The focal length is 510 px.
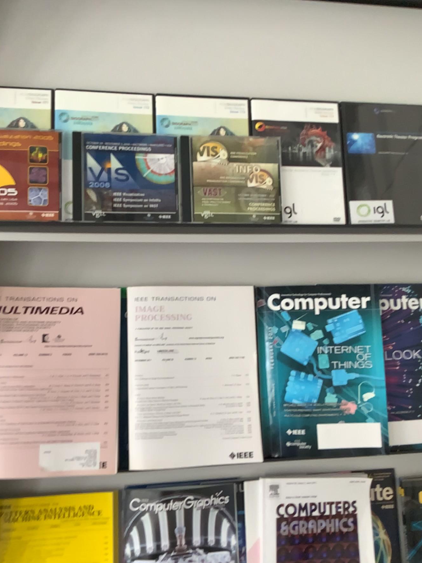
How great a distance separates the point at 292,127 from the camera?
2.41 feet

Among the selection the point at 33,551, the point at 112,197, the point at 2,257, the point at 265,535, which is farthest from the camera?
the point at 265,535

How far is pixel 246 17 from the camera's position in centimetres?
77

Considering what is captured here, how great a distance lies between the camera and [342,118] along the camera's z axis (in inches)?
29.7

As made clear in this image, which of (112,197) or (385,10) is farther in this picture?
(385,10)

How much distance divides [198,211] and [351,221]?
0.22m

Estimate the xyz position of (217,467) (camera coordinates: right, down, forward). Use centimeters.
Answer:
(1, 34, 92)

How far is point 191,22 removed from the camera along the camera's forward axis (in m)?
0.75

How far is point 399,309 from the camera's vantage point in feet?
2.87

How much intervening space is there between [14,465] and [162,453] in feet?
0.70

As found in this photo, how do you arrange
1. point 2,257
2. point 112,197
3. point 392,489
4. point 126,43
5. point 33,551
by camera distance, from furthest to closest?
1. point 392,489
2. point 33,551
3. point 2,257
4. point 126,43
5. point 112,197

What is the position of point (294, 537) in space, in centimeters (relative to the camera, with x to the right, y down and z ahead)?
(15, 46, 92)

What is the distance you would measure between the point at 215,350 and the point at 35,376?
0.27 m

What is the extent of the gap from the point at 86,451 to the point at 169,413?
13 cm

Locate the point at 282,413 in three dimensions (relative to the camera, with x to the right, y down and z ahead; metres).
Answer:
(0.11, 0.21, 0.82)

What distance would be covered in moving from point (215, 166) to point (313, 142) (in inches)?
6.1

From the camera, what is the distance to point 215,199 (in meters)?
0.69

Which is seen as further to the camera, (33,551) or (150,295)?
(33,551)

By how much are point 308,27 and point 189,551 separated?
0.90 m

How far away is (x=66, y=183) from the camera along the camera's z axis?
67 cm

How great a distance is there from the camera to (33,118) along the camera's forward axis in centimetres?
68

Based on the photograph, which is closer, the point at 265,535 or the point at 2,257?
the point at 2,257

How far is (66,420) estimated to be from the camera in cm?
75
